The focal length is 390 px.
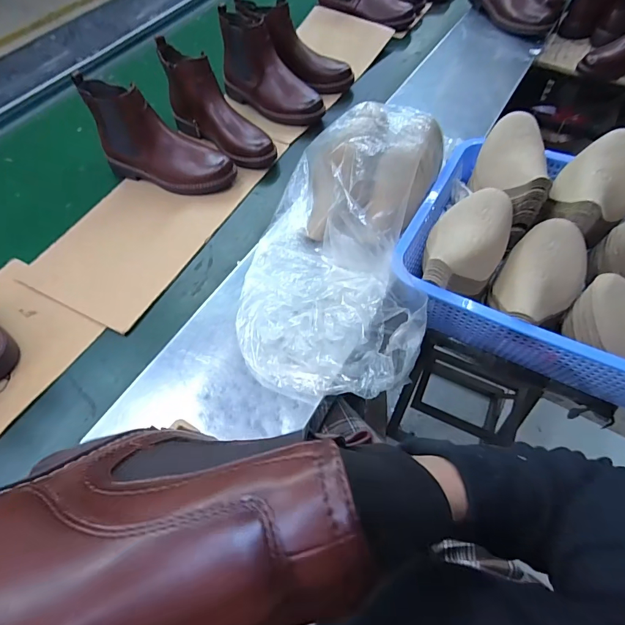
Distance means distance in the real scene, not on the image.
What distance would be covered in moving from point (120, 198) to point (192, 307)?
0.306 meters

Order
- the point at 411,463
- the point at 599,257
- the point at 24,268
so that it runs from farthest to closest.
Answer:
the point at 24,268, the point at 599,257, the point at 411,463

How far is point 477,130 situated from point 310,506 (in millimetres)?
873

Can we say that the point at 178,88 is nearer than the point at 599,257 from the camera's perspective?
No

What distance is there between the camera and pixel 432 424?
1212 millimetres

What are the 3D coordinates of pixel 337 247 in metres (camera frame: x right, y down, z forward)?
(0.039, -0.099, 0.599)

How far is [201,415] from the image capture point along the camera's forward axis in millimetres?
509

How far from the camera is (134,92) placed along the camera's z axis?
0.678 meters

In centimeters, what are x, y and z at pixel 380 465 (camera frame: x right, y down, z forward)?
(3.7, 8.3, 21.4)

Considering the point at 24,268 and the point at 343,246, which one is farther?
the point at 24,268

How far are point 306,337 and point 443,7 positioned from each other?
3.922ft

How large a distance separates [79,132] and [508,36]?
3.617ft

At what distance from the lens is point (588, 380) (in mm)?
539

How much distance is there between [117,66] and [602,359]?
118.6 centimetres

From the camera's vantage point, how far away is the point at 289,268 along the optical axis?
24.73 inches

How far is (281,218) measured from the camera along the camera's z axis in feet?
2.143

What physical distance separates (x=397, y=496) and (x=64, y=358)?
0.556m

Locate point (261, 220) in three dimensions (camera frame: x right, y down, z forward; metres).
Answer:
(-0.094, -0.169, 0.726)

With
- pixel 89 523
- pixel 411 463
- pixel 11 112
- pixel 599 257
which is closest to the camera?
pixel 89 523

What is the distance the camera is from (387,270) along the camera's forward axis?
575mm

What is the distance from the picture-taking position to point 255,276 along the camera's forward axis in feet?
2.027

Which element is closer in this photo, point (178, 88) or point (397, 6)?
point (178, 88)

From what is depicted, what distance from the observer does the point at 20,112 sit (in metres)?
0.899
